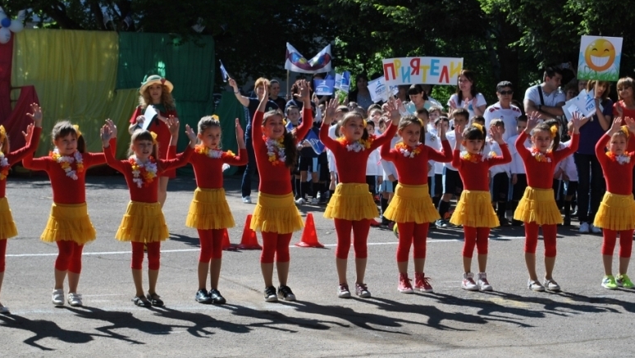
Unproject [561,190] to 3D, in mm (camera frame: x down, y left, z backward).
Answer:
(160, -3533, -15391)

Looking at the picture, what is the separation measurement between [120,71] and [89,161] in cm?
1424

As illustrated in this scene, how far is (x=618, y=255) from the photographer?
12555mm

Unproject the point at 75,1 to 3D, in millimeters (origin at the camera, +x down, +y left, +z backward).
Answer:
(-3909, 5332, -23779)

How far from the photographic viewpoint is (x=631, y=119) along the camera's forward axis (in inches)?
422

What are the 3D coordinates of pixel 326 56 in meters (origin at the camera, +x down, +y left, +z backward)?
(-2.23, -0.16, -19.49)

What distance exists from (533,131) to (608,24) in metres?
6.10

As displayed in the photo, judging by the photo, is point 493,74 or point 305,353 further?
point 493,74

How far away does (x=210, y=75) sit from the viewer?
24109 mm

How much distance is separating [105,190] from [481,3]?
24.4 feet

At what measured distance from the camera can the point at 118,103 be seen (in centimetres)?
2323

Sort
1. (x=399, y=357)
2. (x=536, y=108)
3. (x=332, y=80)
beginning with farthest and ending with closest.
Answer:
(x=332, y=80) → (x=536, y=108) → (x=399, y=357)

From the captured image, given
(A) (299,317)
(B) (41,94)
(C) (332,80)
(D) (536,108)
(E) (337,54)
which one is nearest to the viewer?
(A) (299,317)

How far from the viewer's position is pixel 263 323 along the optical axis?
28.5 ft

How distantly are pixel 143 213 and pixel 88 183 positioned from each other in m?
11.8

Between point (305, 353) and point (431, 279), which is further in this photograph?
point (431, 279)

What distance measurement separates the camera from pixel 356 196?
992 cm

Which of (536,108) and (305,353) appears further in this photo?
(536,108)

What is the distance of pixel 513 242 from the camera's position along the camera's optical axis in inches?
531

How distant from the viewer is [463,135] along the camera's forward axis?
418 inches

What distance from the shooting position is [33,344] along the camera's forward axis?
7.80 metres

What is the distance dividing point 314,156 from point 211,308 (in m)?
8.02

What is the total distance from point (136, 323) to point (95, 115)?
49.5ft
